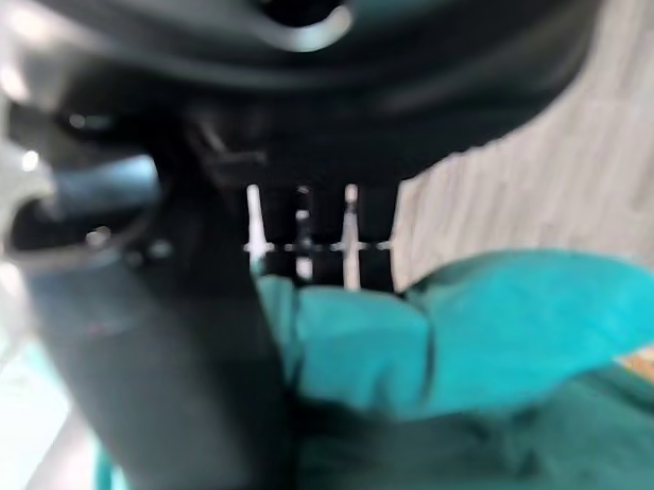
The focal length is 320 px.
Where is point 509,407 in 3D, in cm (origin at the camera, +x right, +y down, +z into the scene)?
(5.5, 4.9, 9.6)

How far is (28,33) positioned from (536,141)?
4.024 ft

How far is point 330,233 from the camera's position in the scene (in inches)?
4.40

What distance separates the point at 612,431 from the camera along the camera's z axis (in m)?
0.092

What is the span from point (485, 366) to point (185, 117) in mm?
100

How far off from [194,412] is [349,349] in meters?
0.038

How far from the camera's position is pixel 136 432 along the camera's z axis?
69 mm

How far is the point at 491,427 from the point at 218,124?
0.383ft

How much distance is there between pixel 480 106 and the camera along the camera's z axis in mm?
54

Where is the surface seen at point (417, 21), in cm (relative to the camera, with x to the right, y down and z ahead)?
(1.4, -3.3, 4.9)

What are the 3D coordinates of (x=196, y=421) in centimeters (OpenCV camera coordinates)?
(-3.0, 4.0, 7.2)

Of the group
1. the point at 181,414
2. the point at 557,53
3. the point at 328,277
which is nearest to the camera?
the point at 557,53

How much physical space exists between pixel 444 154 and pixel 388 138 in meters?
0.022

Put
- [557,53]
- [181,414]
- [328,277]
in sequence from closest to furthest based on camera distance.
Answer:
[557,53]
[181,414]
[328,277]

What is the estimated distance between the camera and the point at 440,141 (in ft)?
0.243

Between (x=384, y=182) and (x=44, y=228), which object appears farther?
(x=384, y=182)

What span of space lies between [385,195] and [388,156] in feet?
0.095

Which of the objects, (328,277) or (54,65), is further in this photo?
(328,277)

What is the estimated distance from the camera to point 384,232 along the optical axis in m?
0.116

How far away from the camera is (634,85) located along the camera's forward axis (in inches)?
28.62

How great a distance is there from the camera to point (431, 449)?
10.3 centimetres

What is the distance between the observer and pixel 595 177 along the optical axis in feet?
2.729
